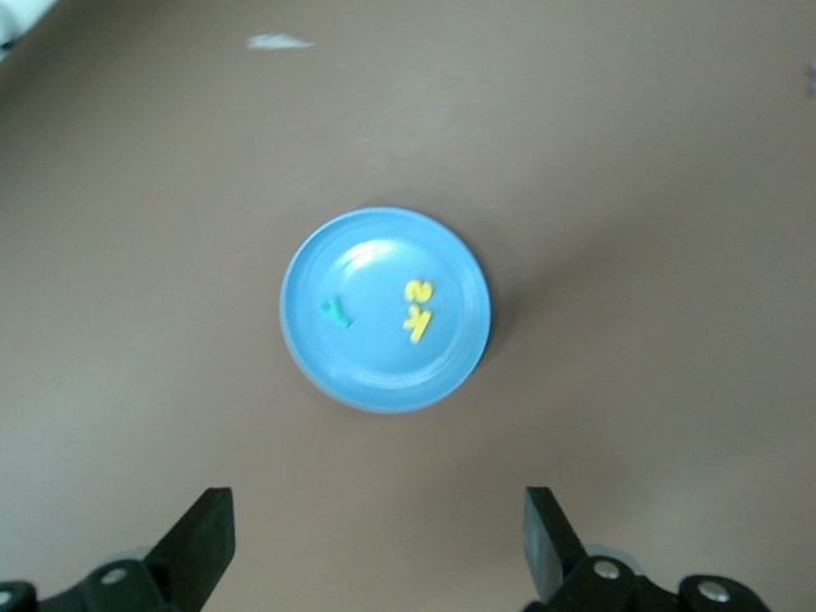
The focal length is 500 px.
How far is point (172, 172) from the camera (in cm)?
46.9
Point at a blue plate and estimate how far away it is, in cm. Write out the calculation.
Location: (386, 298)
Endpoints: (281, 310), (490, 310)
Apparent size = 490 - 281 = 209 px
Real size ≈ 19.7 cm
Distance from the camera = focal length × real size / apparent size = 500 × 19.7 / 209 = 47.1 cm
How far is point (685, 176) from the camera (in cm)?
42.8
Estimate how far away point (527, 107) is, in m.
0.426
